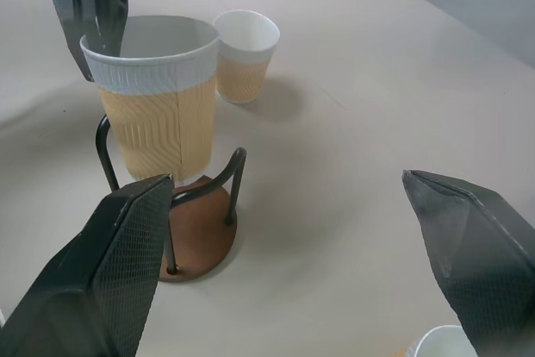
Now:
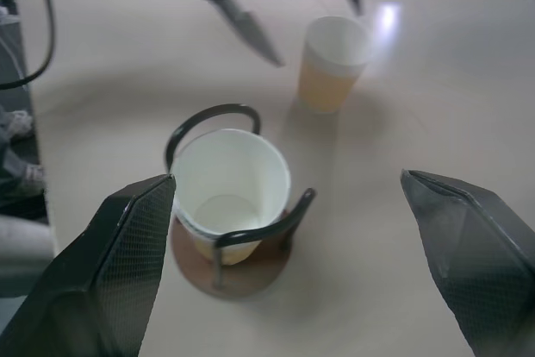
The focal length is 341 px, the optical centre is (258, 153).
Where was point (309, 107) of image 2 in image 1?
[230, 97]
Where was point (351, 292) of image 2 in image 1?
[295, 250]
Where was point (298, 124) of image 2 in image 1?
[222, 113]
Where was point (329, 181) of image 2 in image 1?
[259, 159]
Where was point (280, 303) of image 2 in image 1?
[234, 274]
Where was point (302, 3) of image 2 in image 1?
[207, 5]
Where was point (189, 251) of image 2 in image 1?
hidden
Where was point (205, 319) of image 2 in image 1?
[165, 306]
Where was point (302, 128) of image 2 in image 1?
[227, 117]
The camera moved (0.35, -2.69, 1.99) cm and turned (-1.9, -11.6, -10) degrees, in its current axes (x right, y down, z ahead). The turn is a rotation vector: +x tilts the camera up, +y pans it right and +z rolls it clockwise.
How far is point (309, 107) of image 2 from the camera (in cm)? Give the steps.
Same point in image 1: (230, 97)
Lens distortion: small
Without the rotation = (230, 97) rotated by (1.9, 11.6, 10) degrees = (310, 87)
Parallax in y = 87 - 107 = -20 px
Pixels from centre = 87 - 153 = -66 px
Depth = (focal length · move down - pixels from centre · move ahead) / parallax = (341 · (-2.69) - (-66) · 1.99) / (-20) = (-917.29 - (-131.34)) / (-20) = -785.95 / (-20) = 39.3 cm
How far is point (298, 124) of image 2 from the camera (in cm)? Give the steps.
Same point in image 1: (222, 113)
Lens distortion: small
Without the rotation = (222, 113) rotated by (1.9, 11.6, 10) degrees = (299, 102)
Parallax in y = 102 - 124 = -22 px
Pixels from centre = 102 - 153 = -51 px
Depth = (focal length · move down - pixels from centre · move ahead) / parallax = (341 · (-2.69) - (-51) · 1.99) / (-22) = (-917.29 - (-101.49)) / (-22) = -815.8 / (-22) = 37.1 cm
